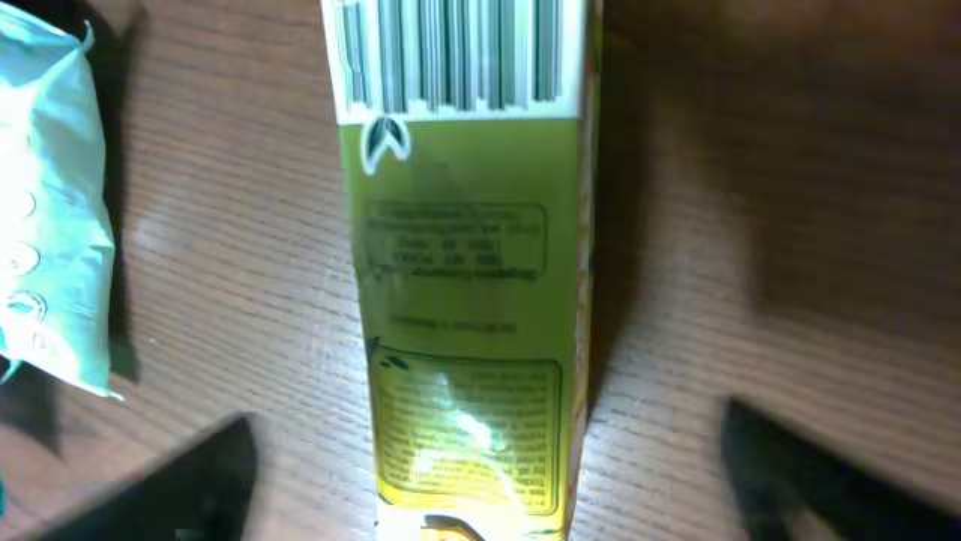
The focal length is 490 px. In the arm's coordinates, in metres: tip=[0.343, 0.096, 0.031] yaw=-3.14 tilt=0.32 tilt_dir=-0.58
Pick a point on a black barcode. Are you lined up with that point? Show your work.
Black barcode: pixel (466, 54)
Spot straight below the gripper: (475, 447)
Error right in the picture ≈ 0.002 m
Error up in the picture ≈ 0.069 m
Picture right, in the arm's axes = (cos(yaw), sin(yaw)) = (cos(-3.14), sin(-3.14)) = (-1.000, -0.002)
Picture up, in the arm's axes = (-sin(yaw), cos(yaw)) = (0.002, -1.000)
Move = error right × picture right + error up × picture up = 0.002 × (-1.000, -0.002) + 0.069 × (0.002, -1.000) = (-0.002, -0.069) m
Goal = tip + move = (0.343, 0.096) + (-0.002, -0.069) = (0.341, 0.027) m
Distance to move = √((-0.002)² + (-0.069)²) = 0.069 m
Lined up (within 0.02 m)? 0.069 ≥ 0.02, so no
